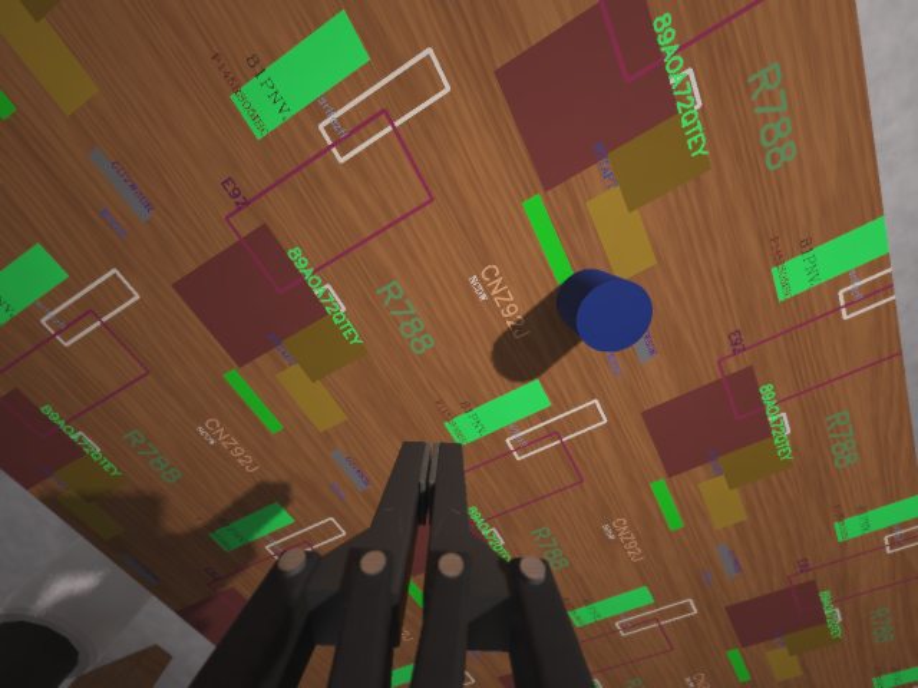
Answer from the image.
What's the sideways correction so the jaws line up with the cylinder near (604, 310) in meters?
0.074 right
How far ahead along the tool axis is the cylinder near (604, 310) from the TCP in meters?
0.067
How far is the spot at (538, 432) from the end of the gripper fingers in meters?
0.134
